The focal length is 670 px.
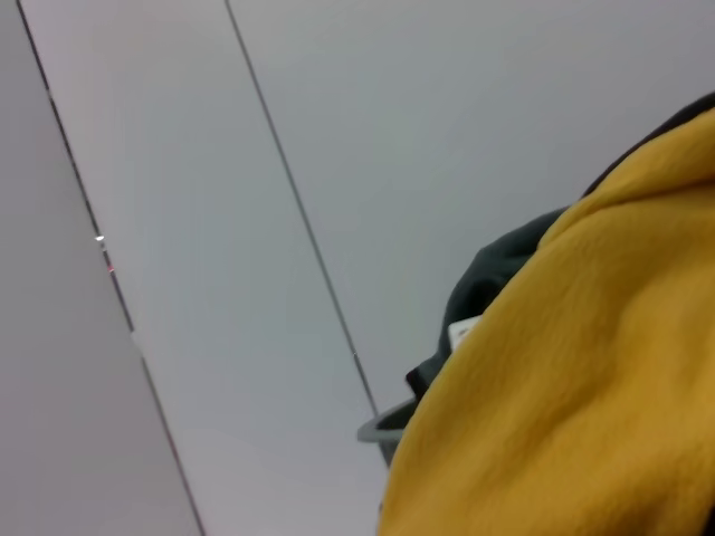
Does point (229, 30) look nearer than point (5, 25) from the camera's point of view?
Yes

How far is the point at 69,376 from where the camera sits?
830mm

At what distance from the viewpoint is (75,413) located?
82.5cm

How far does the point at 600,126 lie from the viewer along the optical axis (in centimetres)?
44.4

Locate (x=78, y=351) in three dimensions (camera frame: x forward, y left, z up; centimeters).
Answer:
(84.2, 35.3, -10.1)

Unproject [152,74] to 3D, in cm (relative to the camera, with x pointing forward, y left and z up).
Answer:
(74.4, 23.2, 21.3)

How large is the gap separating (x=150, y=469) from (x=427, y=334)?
1.568ft

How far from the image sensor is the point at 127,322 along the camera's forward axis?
88.9cm

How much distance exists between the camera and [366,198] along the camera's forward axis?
0.59 m

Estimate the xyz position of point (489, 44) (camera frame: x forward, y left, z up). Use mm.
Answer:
(481, -88, 159)

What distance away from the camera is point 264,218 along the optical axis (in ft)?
2.24

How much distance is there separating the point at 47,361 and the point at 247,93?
16.54 inches

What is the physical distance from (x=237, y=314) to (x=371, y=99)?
0.990 feet

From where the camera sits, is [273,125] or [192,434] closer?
[273,125]

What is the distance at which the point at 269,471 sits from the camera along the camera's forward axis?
2.532 feet

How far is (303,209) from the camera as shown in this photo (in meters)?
0.64

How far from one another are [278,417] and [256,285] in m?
0.15

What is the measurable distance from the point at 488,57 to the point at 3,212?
2.061 ft

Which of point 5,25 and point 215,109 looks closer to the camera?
point 215,109

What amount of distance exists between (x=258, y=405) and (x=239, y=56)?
37.2 cm

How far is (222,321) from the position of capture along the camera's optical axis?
764mm
